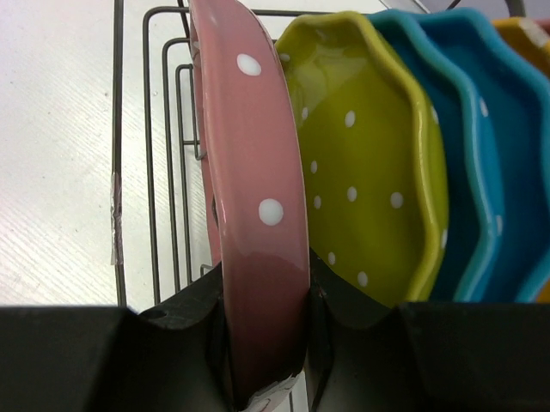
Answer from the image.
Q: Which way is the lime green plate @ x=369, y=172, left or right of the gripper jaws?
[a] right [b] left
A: a
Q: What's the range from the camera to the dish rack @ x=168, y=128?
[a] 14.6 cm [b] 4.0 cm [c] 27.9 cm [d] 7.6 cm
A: c
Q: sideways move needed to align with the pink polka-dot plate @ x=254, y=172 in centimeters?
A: 0.4 cm left
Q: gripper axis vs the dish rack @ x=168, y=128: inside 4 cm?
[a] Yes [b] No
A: b
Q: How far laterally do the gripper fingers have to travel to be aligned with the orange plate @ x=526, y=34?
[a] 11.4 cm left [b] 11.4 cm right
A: b
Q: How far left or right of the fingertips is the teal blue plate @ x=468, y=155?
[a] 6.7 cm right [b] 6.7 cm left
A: a
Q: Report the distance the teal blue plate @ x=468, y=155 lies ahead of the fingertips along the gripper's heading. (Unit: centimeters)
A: 0.5 cm
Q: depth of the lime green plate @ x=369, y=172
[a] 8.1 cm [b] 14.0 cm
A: b
